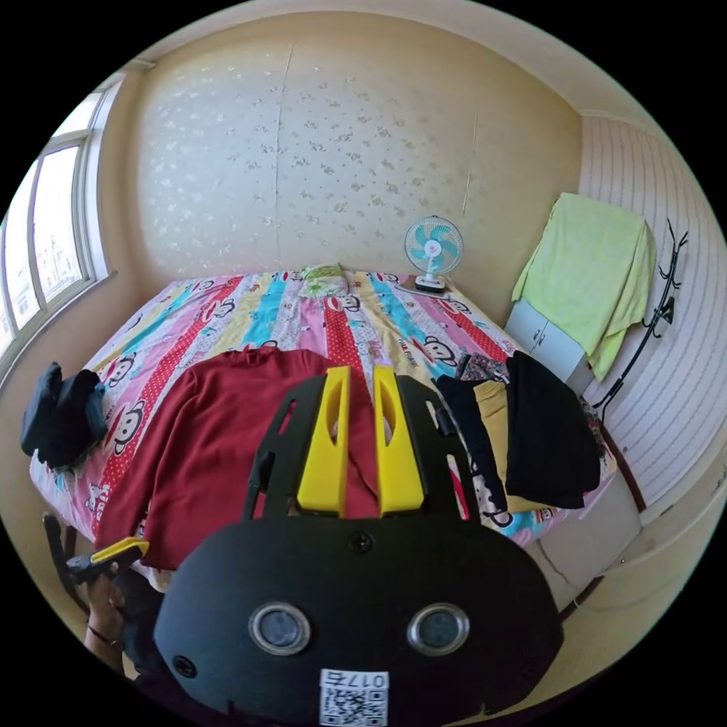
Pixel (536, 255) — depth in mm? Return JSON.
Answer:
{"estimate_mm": 1412}
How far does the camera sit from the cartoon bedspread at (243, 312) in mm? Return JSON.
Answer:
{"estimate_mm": 932}
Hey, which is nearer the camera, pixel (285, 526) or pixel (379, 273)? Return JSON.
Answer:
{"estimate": "pixel (285, 526)"}
